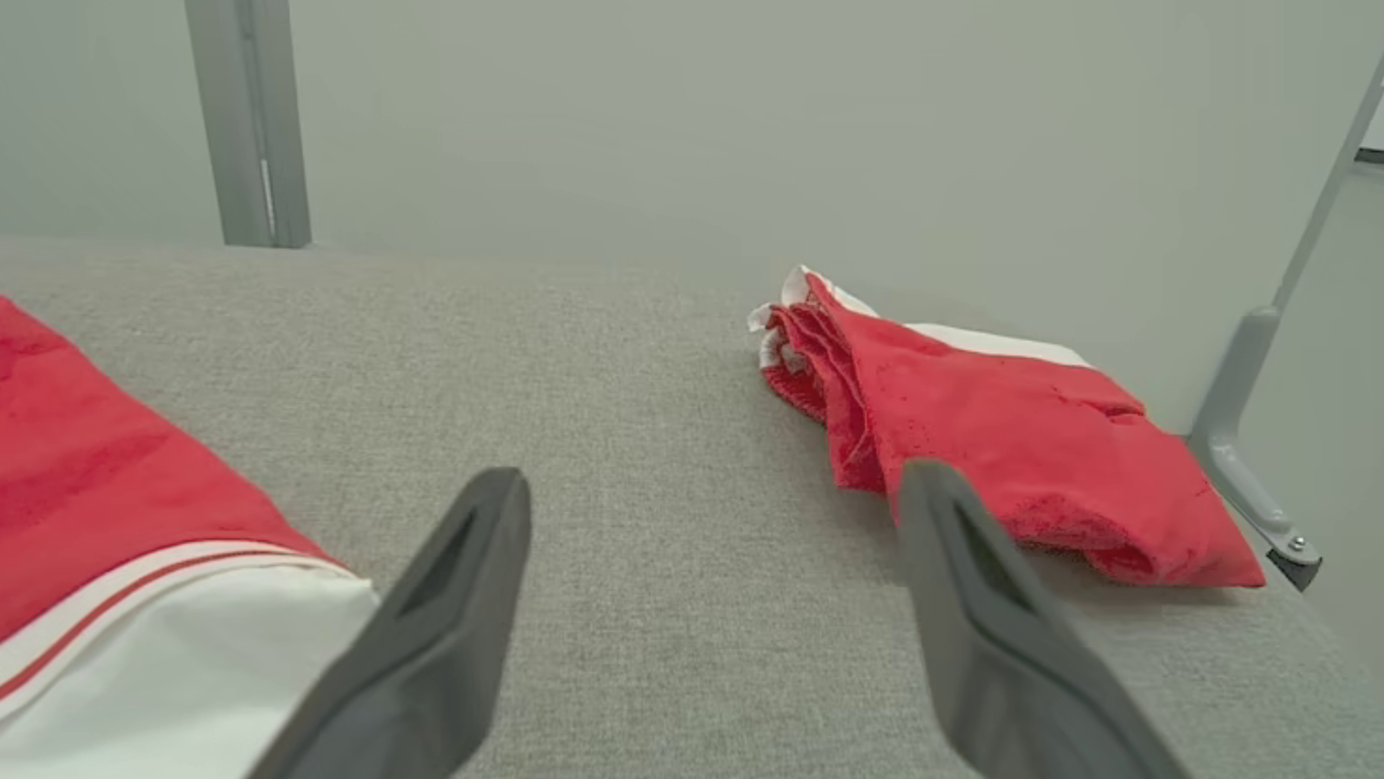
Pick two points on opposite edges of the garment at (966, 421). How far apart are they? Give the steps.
Actual size ≈ 18.9 cm
Endpoints: (761, 351), (1227, 510)
Size in pixels = sqrt((1227 - 761)^2 + (510 - 351)^2) = 492 px
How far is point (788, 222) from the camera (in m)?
0.86
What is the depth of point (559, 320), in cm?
44.7
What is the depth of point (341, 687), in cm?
7.6
